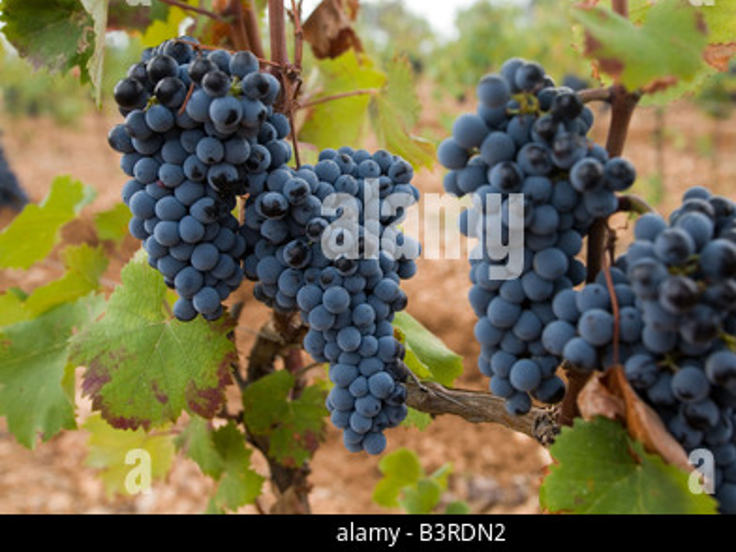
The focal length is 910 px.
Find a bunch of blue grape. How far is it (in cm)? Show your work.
Pixel: (528, 216)
Edge pixels: (521, 412), (532, 62)
Size in pixels = sqrt((532 - 521)**2 + (412 - 62)**2) = 350 px
Real size ~ 14.9 cm
Distance = focal length * real size / size in pixels = 910 * 14.9 / 350 = 38.7 cm
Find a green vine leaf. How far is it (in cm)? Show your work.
Pixel: (153, 355)
Edge pixels: (106, 312), (214, 414)
Size in pixels = sqrt((214 - 106)**2 + (414 - 312)**2) = 149 px
Real size ~ 8.4 cm
Distance = focal length * real size / size in pixels = 910 * 8.4 / 149 = 51.3 cm
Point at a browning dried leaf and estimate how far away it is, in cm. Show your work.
Pixel: (631, 415)
Edge pixels: (590, 380), (691, 468)
Size in pixels = sqrt((691 - 590)**2 + (468 - 380)**2) = 134 px
Real size ~ 5.5 cm
Distance = focal length * real size / size in pixels = 910 * 5.5 / 134 = 37.4 cm
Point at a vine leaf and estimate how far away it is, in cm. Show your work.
Pixel: (614, 475)
Edge pixels: (554, 460), (714, 502)
Size in pixels = sqrt((714 - 554)**2 + (502 - 460)**2) = 165 px
Real size ~ 7.0 cm
Distance = focal length * real size / size in pixels = 910 * 7.0 / 165 = 38.6 cm
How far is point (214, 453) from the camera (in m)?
0.69
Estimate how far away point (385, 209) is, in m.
0.49
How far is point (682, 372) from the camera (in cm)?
36.0
